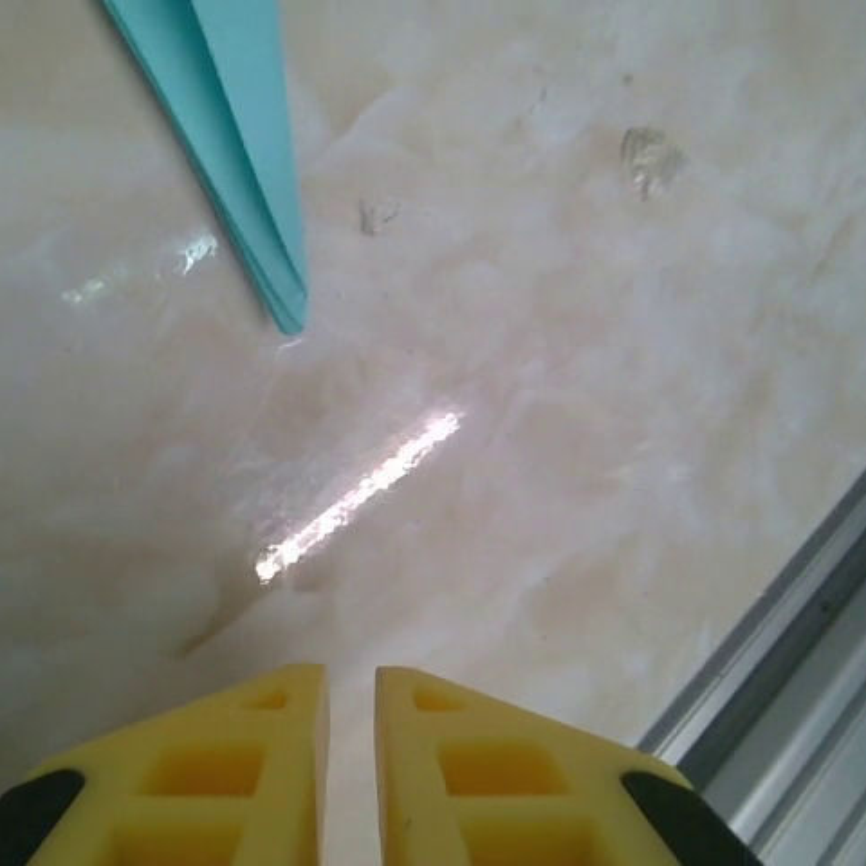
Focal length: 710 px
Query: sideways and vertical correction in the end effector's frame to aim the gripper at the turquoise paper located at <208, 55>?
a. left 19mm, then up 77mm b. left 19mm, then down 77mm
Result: a.
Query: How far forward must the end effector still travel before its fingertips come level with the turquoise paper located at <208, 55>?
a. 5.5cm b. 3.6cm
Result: b.
